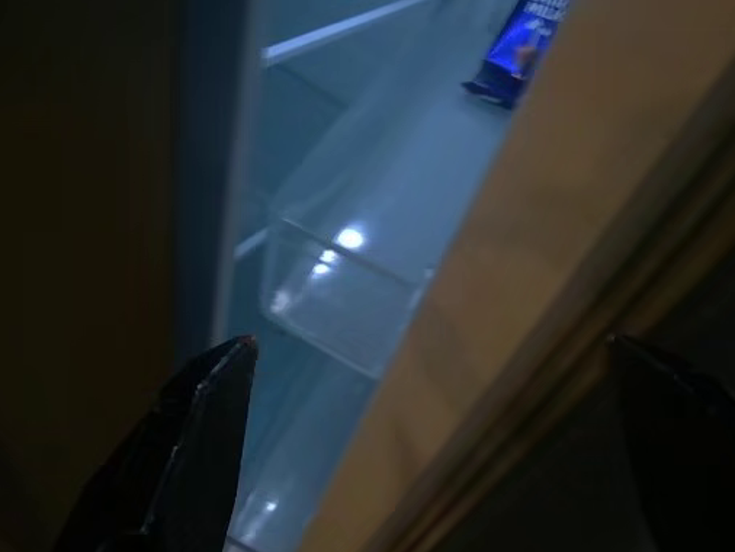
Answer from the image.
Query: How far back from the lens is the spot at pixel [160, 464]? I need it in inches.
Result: About 2.9 inches.
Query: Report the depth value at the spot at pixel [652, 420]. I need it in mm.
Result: 90 millimetres, roughly.
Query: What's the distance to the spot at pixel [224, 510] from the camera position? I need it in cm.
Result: Estimated at 9.2 centimetres.
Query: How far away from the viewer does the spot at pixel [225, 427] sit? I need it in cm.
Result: Somewhere near 9.3 centimetres.
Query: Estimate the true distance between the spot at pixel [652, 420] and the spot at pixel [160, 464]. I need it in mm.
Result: The distance is about 74 millimetres.
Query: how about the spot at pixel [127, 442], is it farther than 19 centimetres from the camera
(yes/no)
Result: No
